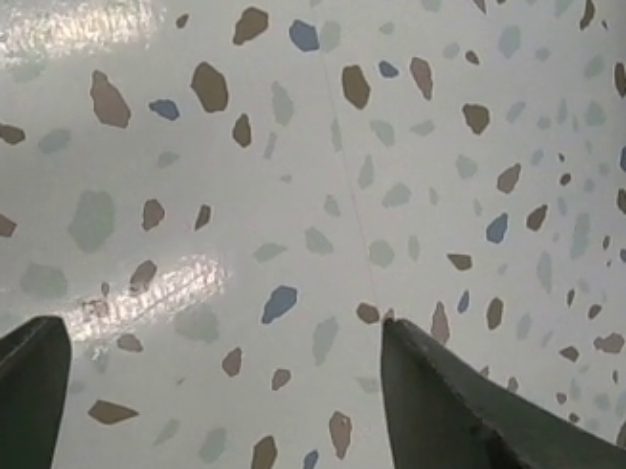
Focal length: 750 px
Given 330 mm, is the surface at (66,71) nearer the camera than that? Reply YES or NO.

YES

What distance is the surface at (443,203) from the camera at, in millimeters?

354 mm

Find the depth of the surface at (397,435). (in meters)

0.134 m

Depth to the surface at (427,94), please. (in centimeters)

34.3 cm

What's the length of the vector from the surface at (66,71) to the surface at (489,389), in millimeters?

186 mm

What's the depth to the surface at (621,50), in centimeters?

43.8 cm

